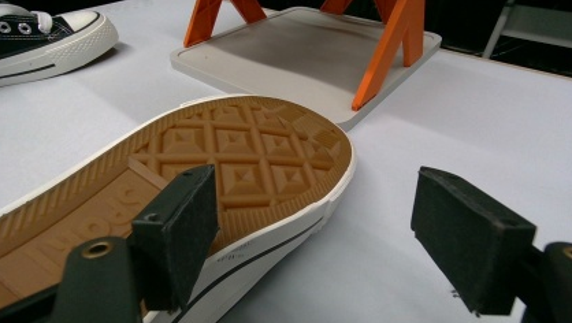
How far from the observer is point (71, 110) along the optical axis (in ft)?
0.942

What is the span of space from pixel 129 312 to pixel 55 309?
1.2cm

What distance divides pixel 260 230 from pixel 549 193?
203 millimetres

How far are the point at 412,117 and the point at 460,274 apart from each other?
8.36 inches

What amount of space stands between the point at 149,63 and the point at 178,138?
27.0 centimetres

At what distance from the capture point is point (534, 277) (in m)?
0.063

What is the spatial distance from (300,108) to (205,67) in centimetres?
17.0

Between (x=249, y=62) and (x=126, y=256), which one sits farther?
(x=249, y=62)

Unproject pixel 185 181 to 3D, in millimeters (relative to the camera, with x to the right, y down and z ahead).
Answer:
(-27, 5, 80)

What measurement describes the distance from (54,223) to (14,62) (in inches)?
13.03

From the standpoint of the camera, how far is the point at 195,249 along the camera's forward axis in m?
0.074

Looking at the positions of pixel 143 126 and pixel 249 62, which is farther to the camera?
pixel 249 62

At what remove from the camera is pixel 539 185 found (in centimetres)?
20.3

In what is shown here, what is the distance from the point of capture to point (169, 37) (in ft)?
1.390

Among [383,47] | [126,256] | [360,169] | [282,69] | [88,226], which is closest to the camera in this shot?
[126,256]

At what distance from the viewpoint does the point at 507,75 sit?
320mm

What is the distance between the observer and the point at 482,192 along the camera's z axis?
0.262 ft

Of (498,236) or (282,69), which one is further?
(282,69)

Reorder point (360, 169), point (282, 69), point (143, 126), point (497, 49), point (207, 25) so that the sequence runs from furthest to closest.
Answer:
point (497, 49)
point (207, 25)
point (282, 69)
point (360, 169)
point (143, 126)

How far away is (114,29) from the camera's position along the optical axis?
0.375 metres

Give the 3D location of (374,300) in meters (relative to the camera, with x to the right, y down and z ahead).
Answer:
(0.045, 0.070, 0.150)

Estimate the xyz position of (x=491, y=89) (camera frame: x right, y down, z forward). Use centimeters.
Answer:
(20.9, -7.3, 30.0)

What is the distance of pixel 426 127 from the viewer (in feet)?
0.836
